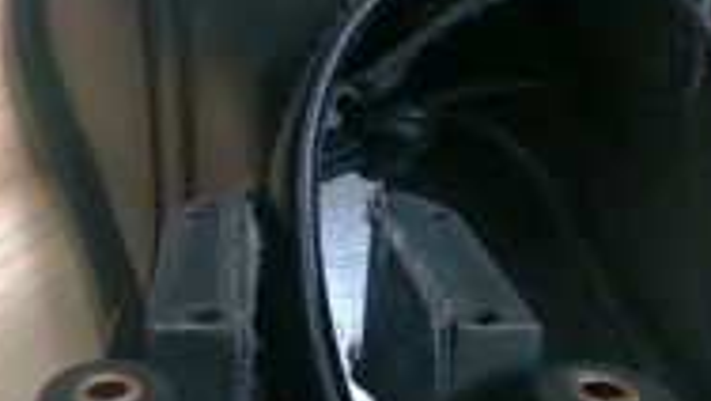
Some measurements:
I'd like the distance from the camera to the spot at (523, 47). Measure in centimeters. Just the number. -> 18.9
What's the z-distance of the spot at (134, 138) from the camera in centimeters? Just the number. -> 15.2
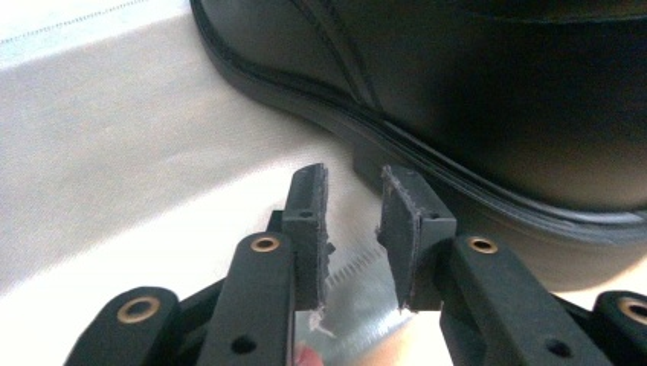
I'd like the distance from the camera to the spot at (339, 34). Measure in centimeters. Just the number. -> 9.3
What's the z-distance of the spot at (441, 58) from the camera in centimeters? Just the number. -> 9.0
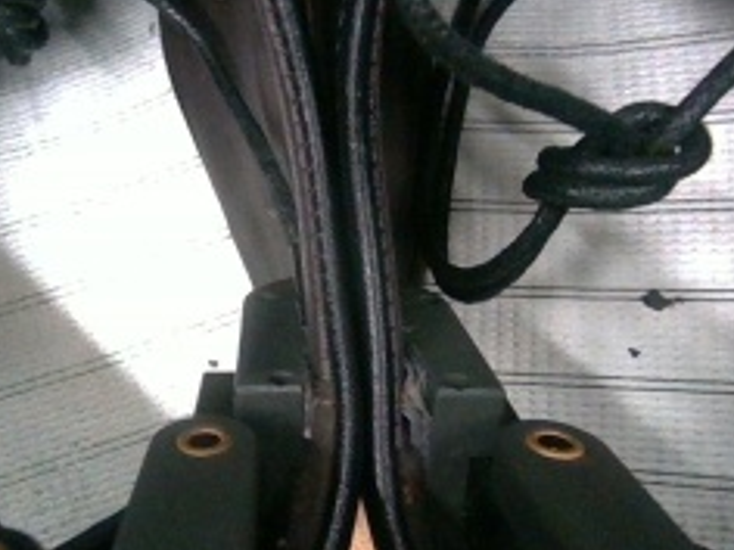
I'd like the distance from the camera to the spot at (147, 355). Measure in centimeters. Just the number. -> 14.3
What's the z-distance of the spot at (321, 439) from the camera in centimeters? Just the number. -> 7.6
